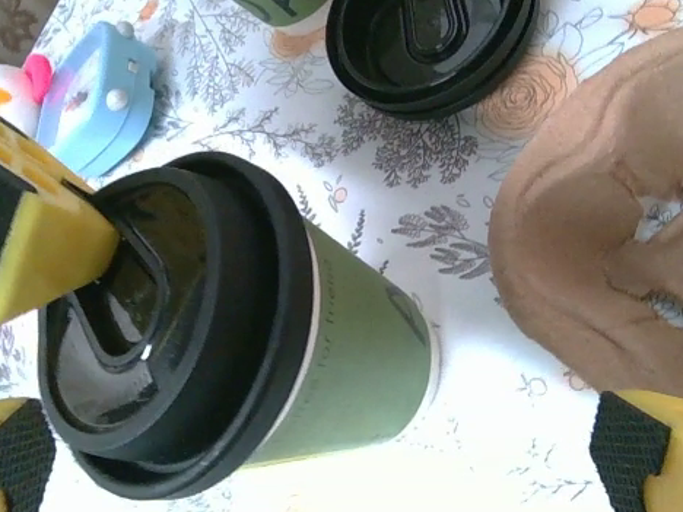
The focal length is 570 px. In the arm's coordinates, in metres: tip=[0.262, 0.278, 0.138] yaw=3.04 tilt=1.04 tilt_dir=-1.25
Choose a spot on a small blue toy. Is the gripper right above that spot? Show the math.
Small blue toy: at (94, 95)
Spot straight below the gripper: (544, 450)
Gap right in the image ≈ -0.212 m
Gap up in the image ≈ 0.207 m
Image right, in the arm's axes = (cos(yaw), sin(yaw)) = (cos(3.04), sin(3.04)) = (-0.995, 0.101)
Image up, in the arm's axes = (-sin(yaw), cos(yaw)) = (-0.101, -0.995)
Move = gap right × image right + gap up × image up = -0.212 × (-0.995, 0.101) + 0.207 × (-0.101, -0.995) = (0.190, -0.227) m
New position = tip + move = (0.262, 0.278) + (0.190, -0.227) = (0.452, 0.051) m
Length of the move = √(0.190² + (-0.227)²) = 0.296 m
Lined up (within 0.02 m)? 0.296 ≥ 0.02, so no
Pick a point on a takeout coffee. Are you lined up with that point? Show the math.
Takeout coffee: at (283, 336)
Spot straight below the gripper: (544, 450)
Gap right in the image ≈ -0.020 m
Gap up in the image ≈ 0.020 m
Image right, in the arm's axes = (cos(yaw), sin(yaw)) = (cos(3.04), sin(3.04)) = (-0.995, 0.101)
Image up, in the arm's axes = (-sin(yaw), cos(yaw)) = (-0.101, -0.995)
Move = gap right × image right + gap up × image up = -0.020 × (-0.995, 0.101) + 0.020 × (-0.101, -0.995) = (0.018, -0.022) m
New position = tip + move = (0.262, 0.278) + (0.018, -0.022) = (0.280, 0.256) m
Length of the move = √(0.018² + (-0.022)²) = 0.028 m
Lined up (within 0.02 m)? 0.028 ≥ 0.02, so no
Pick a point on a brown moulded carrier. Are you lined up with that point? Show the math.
Brown moulded carrier: at (647, 234)
Spot straight below the gripper: (544, 450)
Gap right in the image ≈ 0.046 m
Gap up in the image ≈ 0.063 m
Image right, in the arm's axes = (cos(yaw), sin(yaw)) = (cos(3.04), sin(3.04)) = (-0.995, 0.101)
Image up, in the arm's axes = (-sin(yaw), cos(yaw)) = (-0.101, -0.995)
Move = gap right × image right + gap up × image up = 0.046 × (-0.995, 0.101) + 0.063 × (-0.101, -0.995) = (-0.052, -0.058) m
New position = tip + move = (0.262, 0.278) + (-0.052, -0.058) = (0.210, 0.220) m
Length of the move = √((-0.052)² + (-0.058)²) = 0.078 m
Lined up (within 0.02 m)? 0.078 ≥ 0.02, so no
